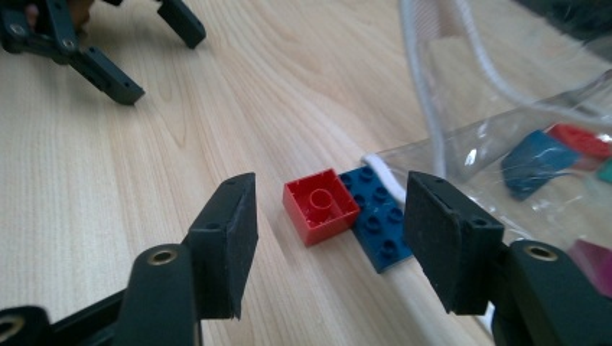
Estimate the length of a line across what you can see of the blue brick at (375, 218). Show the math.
Real size: about 6.1 cm
Edge pixels: (349, 171), (399, 260)
Size in the image = sqrt((399 - 349)^2 + (260 - 171)^2) = 102 px
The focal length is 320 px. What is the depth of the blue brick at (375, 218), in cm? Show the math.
Depth = focal length * real size / size in the image = 320 * 6.1 / 102 = 19.1 cm
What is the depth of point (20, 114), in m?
0.21
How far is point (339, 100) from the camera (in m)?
0.26
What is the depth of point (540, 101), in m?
0.29
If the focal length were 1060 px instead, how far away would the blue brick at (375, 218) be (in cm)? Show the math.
Depth = focal length * real size / size in the image = 1060 * 6.1 / 102 = 63.4 cm
